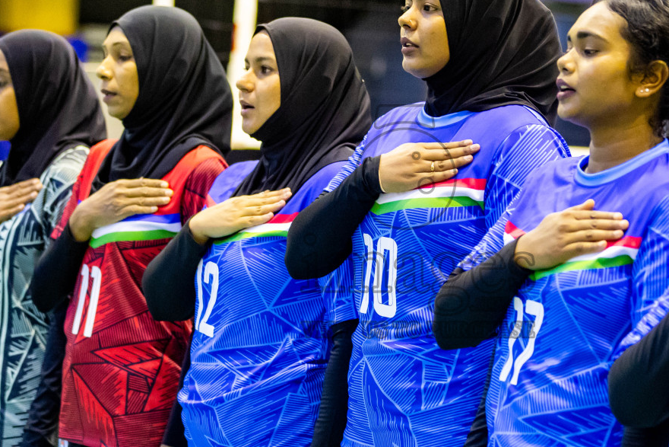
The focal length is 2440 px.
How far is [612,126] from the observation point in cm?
422

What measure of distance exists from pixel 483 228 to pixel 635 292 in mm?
714

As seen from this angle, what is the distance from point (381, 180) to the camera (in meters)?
4.62

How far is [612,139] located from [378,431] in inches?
30.5

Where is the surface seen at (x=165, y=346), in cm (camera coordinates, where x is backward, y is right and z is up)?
(-594, -41, -30)

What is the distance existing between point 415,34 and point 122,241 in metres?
1.39

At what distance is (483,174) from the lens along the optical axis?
4591 mm

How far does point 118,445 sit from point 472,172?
149 centimetres

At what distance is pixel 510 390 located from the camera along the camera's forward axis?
4.16 m

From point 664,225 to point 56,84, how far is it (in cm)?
319

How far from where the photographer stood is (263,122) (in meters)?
5.58

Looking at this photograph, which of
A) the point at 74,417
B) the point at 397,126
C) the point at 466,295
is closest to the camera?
the point at 466,295

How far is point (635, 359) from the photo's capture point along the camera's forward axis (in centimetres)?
367

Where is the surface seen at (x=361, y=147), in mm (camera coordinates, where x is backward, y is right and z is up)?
(-5149, 57, 160)

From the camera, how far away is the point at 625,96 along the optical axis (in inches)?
165

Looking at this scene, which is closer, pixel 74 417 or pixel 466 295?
pixel 466 295

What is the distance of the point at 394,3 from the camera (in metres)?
19.7

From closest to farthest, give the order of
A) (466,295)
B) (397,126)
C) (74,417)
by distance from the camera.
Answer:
1. (466,295)
2. (397,126)
3. (74,417)

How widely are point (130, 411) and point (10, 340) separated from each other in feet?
2.61

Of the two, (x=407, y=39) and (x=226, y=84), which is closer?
(x=407, y=39)

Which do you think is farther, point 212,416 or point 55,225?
point 55,225

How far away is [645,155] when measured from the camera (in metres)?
4.13

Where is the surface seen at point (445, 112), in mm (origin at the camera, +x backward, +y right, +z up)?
(-4866, 222, 221)
